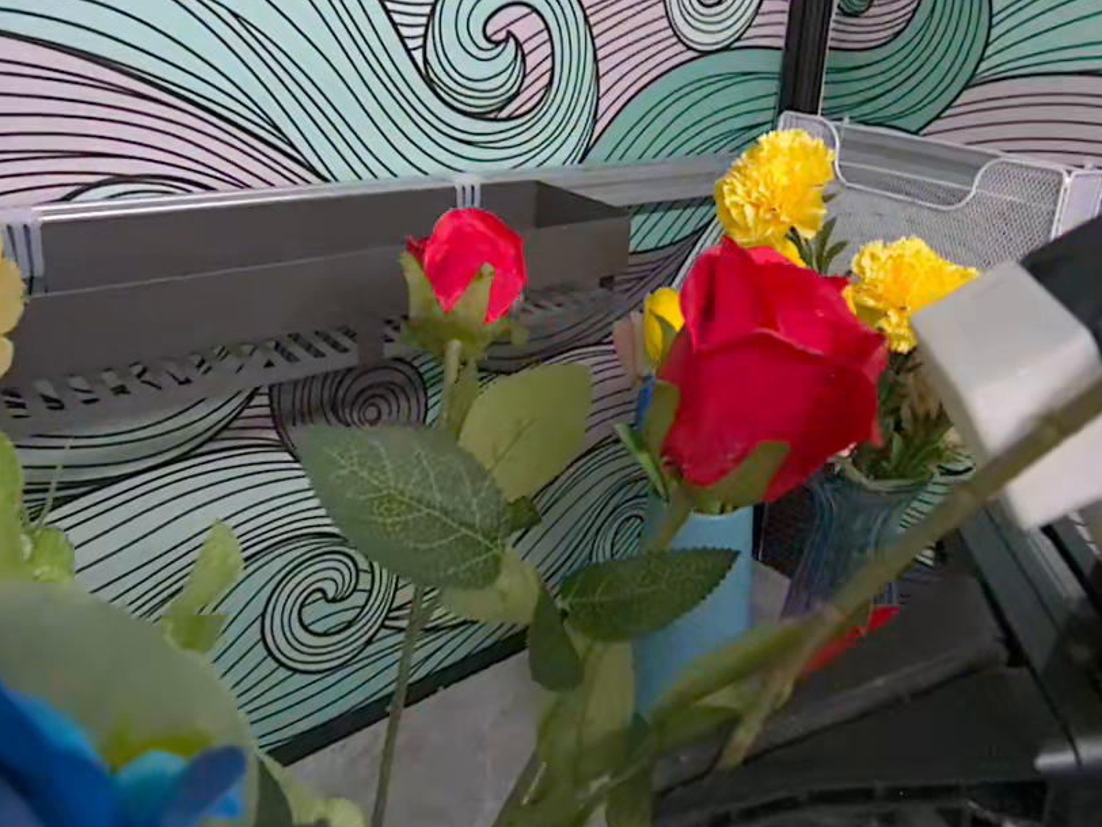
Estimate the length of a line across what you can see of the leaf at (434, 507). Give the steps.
True size: about 4.4 cm
Opposite edges: (321, 501), (502, 511)
Apparent size = sqrt((502 - 321)^2 + (511 - 501)^2) = 181 px
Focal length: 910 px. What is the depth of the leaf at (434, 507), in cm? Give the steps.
Depth = focal length * true size / apparent size = 910 * 4.4 / 181 = 22.1 cm
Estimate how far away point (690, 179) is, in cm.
82.8
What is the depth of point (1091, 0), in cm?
69.2
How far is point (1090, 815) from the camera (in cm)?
16.1
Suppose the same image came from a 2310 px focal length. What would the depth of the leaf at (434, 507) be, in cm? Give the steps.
Depth = focal length * true size / apparent size = 2310 * 4.4 / 181 = 56.2 cm
